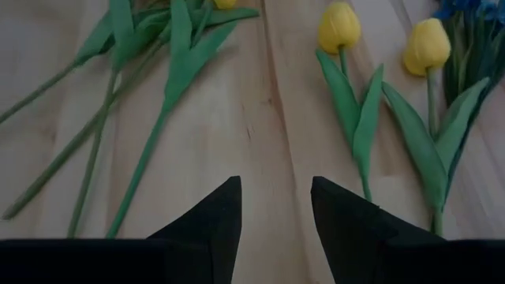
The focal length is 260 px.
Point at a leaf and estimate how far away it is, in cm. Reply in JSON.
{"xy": [346, 105], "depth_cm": 20.8}
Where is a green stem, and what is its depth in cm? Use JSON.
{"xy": [61, 74], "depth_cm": 21.7}
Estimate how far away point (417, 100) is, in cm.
22.2
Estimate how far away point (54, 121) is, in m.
0.20
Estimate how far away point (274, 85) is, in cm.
22.3
